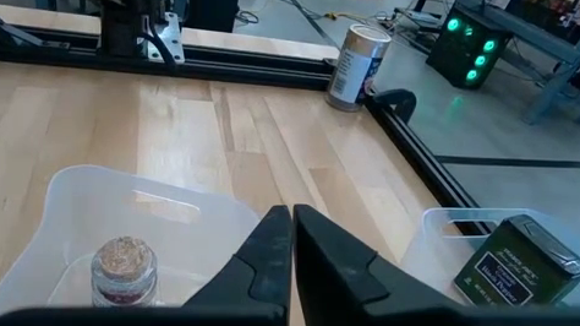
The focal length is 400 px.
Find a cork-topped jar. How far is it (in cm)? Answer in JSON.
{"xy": [124, 259], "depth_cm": 23.9}
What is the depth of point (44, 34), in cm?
55.8
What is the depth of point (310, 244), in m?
0.087
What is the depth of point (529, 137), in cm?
265.2
